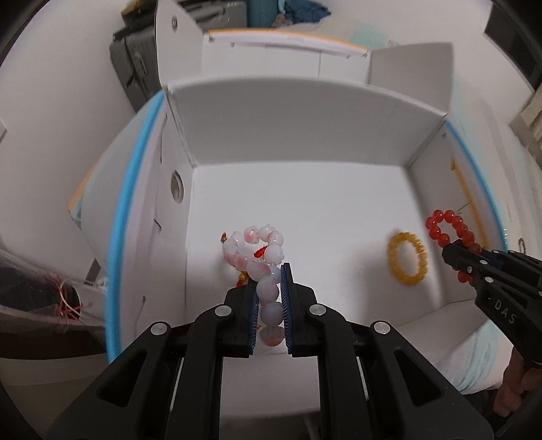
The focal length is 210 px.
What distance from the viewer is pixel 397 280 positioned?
0.674 feet

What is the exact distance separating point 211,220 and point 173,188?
0.056m

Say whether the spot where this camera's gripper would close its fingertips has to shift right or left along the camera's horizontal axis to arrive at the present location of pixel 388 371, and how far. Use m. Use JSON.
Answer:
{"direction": "right", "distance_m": 0.035}

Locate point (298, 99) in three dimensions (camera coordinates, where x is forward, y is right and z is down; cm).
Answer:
(17.4, 2.8, -11.9)

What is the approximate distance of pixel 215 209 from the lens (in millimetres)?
229

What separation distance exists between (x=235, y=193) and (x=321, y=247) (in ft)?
0.376

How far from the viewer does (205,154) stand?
232 mm

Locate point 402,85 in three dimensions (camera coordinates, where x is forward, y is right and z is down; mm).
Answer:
(241, 227, -234)

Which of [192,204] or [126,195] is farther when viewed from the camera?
[192,204]

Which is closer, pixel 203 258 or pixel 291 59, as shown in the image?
pixel 203 258

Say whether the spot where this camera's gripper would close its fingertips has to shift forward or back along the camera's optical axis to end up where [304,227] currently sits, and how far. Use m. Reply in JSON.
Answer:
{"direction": "forward", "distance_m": 0.096}

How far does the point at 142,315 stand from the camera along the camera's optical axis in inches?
4.16

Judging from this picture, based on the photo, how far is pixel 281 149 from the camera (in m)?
0.239

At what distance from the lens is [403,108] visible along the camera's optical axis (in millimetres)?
176

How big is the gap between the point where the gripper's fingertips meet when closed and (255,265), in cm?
2.5

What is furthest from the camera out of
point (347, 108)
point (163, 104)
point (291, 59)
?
point (291, 59)

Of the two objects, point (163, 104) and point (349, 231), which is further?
point (349, 231)

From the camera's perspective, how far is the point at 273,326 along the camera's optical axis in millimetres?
103

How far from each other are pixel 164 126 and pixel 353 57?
1.306 feet

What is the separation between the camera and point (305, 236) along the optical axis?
0.222 metres

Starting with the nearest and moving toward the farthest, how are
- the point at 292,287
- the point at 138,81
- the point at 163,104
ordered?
the point at 292,287, the point at 163,104, the point at 138,81

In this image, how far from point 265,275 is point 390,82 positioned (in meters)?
0.402

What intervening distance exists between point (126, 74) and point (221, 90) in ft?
1.873

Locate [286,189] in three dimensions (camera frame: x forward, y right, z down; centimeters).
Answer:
(24.4, 2.0, -4.0)

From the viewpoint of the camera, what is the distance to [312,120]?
0.200 metres

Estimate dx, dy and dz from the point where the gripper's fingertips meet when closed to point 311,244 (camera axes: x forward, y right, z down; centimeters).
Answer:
(8.9, 4.6, -1.2)

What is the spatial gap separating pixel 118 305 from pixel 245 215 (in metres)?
0.165
